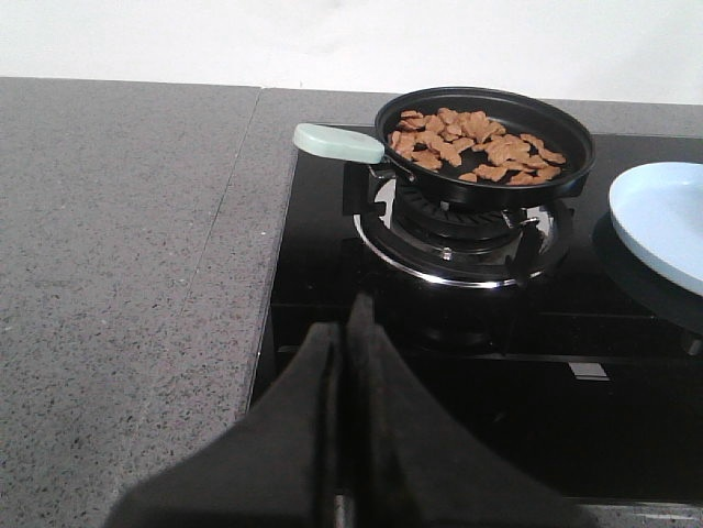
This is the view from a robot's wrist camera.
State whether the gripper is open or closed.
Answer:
It looks closed.
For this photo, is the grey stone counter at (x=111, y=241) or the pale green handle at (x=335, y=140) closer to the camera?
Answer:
the pale green handle
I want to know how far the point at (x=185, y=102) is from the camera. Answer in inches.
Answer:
25.1 inches
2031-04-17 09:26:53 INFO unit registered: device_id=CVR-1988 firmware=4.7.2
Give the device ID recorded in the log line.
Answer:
The device ID is CVR-1988.
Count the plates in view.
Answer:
There is one plate in view.
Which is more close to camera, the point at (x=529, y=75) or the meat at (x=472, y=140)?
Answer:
the meat at (x=472, y=140)
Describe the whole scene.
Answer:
A black pan holding brown pieces of food sits on a burner of a black stove, with its pale green handle pointing left. A light blue plate is partly in view on the right, and a speckled grey counter lies to the left. A dark, blurry gripper reaches in from the bottom.
